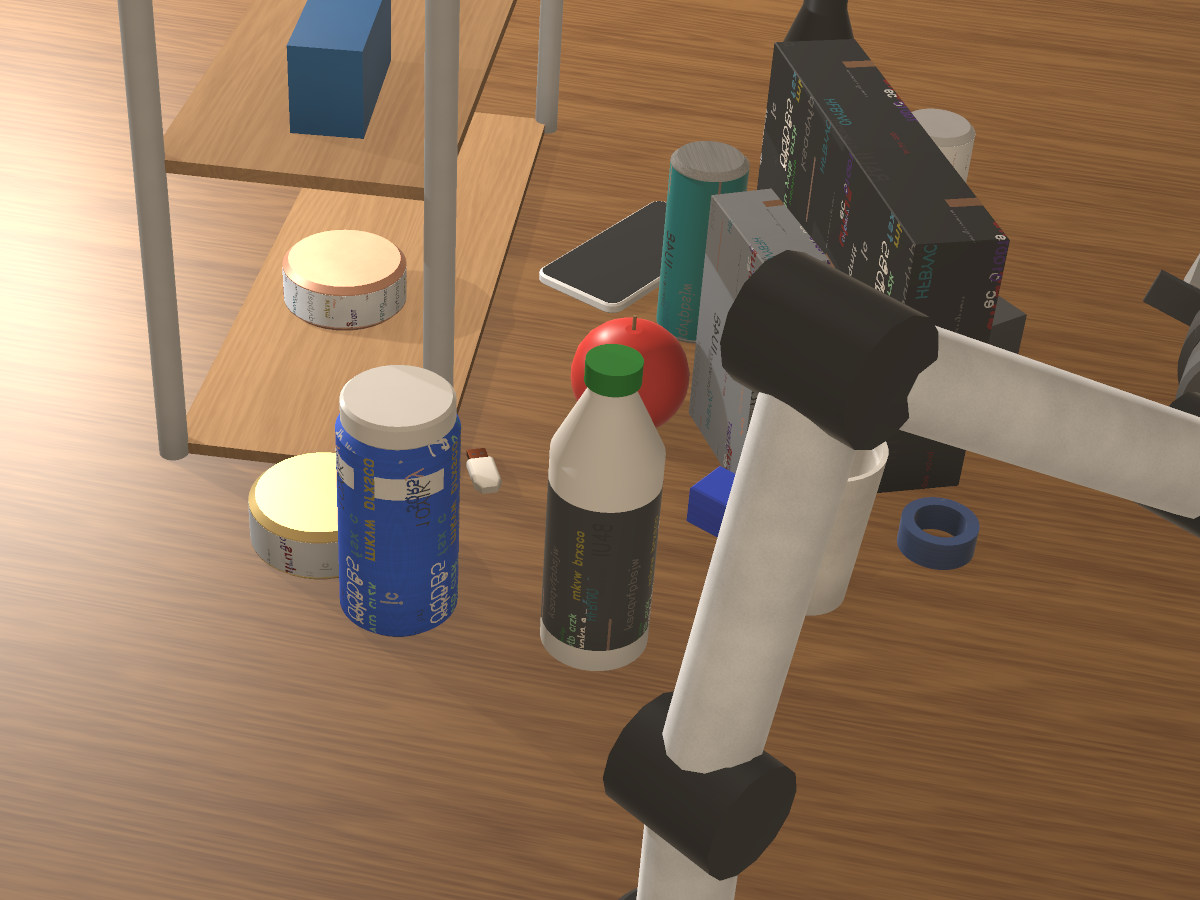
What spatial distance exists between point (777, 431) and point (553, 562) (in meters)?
0.34

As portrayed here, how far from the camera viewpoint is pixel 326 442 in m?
1.22

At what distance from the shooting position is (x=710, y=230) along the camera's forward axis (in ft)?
3.92

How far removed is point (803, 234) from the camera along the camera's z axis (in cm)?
115.0

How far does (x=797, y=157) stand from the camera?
4.281 ft

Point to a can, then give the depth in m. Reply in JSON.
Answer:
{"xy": [689, 228], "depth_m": 1.295}

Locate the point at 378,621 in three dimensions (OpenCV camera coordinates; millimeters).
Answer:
(-123, 95, 1072)

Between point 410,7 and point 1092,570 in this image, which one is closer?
point 1092,570

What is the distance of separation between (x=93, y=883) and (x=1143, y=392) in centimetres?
77.8

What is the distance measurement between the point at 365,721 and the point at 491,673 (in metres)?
0.08

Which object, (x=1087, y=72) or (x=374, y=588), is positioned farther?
(x=1087, y=72)

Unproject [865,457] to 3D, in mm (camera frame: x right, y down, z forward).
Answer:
(151, 4, 1102)

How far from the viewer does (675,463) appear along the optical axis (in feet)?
4.05

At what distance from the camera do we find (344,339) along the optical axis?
1.31 metres

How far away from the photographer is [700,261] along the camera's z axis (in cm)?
130.7

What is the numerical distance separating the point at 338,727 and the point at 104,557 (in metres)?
0.20

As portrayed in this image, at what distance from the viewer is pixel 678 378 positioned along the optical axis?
1226 millimetres
